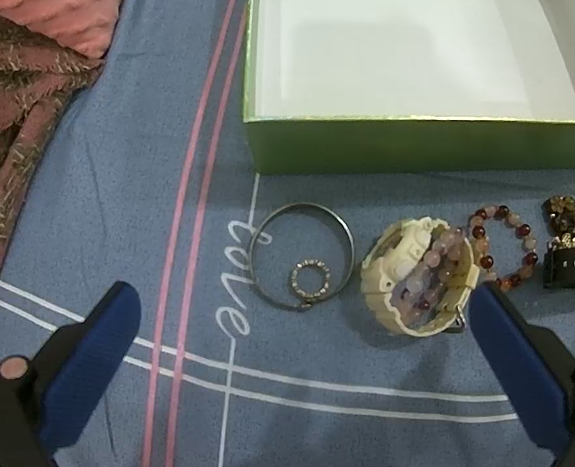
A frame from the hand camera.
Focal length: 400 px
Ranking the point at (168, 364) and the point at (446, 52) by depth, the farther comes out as the point at (446, 52).
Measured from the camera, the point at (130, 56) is 25.2 cm away.
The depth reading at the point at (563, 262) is 18.4 cm.
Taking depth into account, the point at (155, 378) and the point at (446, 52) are 28.4 cm apart.
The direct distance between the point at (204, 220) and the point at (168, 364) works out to 8.6 cm.
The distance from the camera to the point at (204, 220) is 23.0 cm.
